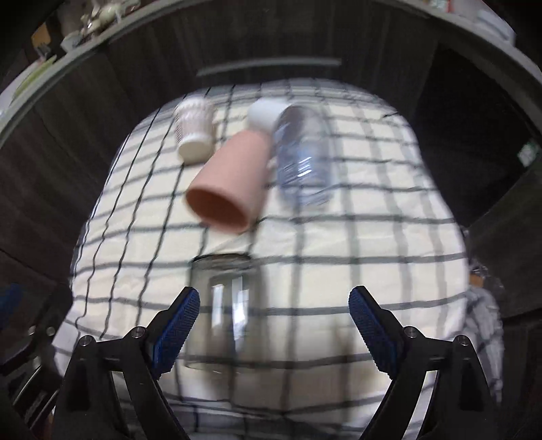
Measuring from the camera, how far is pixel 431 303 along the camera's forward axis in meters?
0.174

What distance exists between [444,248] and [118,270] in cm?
42.5

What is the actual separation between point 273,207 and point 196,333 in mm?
163

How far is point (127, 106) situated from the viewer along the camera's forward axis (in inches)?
26.85

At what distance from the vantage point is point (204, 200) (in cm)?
21.1

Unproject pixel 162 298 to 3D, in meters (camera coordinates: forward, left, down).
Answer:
(0.201, 0.124, 0.074)

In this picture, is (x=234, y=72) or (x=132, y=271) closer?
(x=132, y=271)

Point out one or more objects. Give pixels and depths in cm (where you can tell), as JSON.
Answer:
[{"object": "clear glass cup", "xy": [222, 305]}, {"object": "checked cloth", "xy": [339, 237], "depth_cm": 21.9}]

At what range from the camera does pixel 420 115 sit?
684 millimetres

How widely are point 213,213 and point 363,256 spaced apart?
0.559 ft

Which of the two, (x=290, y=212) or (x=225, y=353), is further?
(x=290, y=212)

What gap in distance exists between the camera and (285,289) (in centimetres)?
19.9

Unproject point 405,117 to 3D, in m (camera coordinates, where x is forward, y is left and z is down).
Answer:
(0.784, -0.671, -0.582)

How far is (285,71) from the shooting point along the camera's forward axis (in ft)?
2.170

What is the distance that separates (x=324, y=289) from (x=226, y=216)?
13.0 centimetres

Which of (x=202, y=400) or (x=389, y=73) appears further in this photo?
(x=389, y=73)

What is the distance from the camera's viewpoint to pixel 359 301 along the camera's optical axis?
0.320 ft

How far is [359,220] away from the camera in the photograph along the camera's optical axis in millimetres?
226
